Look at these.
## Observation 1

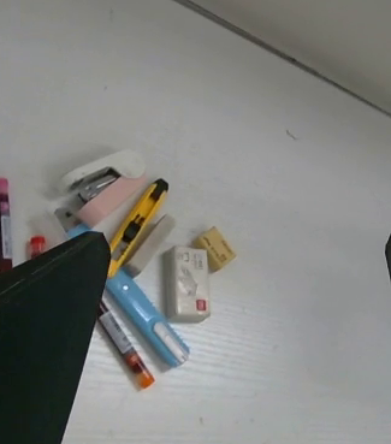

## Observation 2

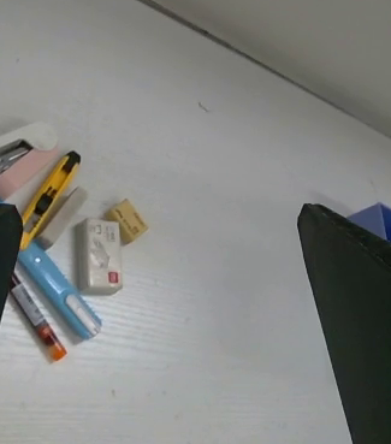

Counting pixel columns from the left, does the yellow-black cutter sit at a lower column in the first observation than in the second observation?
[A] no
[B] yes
[A] no
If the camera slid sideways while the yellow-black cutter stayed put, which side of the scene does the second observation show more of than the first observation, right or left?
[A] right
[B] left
[A] right
